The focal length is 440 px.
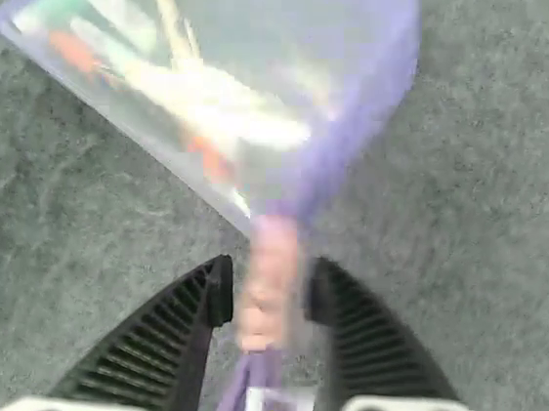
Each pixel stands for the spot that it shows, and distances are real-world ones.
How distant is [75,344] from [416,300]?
8.82 inches

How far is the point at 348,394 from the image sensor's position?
8.3 centimetres

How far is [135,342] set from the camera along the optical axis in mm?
94

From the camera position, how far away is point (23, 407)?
72mm

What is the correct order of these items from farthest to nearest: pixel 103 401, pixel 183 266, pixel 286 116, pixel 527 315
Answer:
1. pixel 527 315
2. pixel 183 266
3. pixel 286 116
4. pixel 103 401

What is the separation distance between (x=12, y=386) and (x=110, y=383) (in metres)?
0.24

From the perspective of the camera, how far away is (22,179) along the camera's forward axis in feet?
0.89

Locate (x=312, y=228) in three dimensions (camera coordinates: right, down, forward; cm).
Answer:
(2.5, 1.6, 29.6)

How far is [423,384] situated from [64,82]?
0.27 m

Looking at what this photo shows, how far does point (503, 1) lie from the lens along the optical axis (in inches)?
12.57

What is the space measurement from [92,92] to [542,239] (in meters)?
0.33

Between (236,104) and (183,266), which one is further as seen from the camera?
(183,266)

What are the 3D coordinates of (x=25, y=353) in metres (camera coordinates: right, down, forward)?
(-0.151, 0.090, 0.270)

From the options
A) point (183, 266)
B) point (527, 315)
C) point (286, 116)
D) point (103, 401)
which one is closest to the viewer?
point (103, 401)

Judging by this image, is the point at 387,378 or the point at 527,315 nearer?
the point at 387,378

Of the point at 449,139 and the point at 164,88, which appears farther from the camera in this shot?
the point at 449,139

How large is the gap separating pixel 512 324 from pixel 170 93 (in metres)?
0.28

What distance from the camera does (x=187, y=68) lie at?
25.3cm

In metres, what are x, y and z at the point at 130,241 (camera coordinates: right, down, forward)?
(-0.091, 0.023, 0.281)

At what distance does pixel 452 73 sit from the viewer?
313 millimetres

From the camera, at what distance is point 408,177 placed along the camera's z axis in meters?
0.31

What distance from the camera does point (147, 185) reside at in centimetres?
28.2

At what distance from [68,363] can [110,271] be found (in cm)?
6.0
